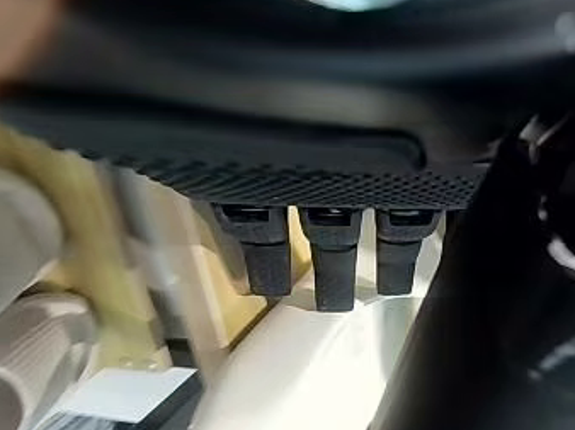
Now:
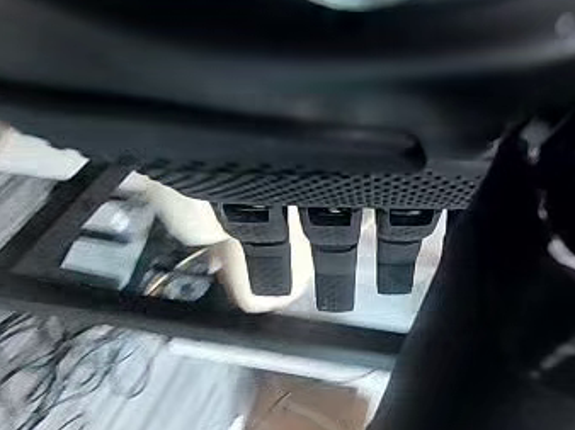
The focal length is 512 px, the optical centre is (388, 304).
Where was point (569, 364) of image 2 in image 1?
on the gripper
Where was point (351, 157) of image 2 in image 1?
on the gripper
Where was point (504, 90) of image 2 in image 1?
on the gripper
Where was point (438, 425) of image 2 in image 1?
on the gripper
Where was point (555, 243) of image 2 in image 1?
on the gripper
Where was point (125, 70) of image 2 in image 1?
on the gripper
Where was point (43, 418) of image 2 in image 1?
out of view
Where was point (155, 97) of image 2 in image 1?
on the gripper
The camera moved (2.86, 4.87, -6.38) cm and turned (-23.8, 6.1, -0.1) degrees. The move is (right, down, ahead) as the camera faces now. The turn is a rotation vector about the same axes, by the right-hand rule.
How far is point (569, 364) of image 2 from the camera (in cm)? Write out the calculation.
Same point in image 1: it moves with the camera, so can't triangulate
Estimated depth ≈ 4.5 cm
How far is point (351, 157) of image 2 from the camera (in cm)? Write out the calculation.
Same point in image 1: it moves with the camera, so can't triangulate
Estimated depth ≈ 6.3 cm
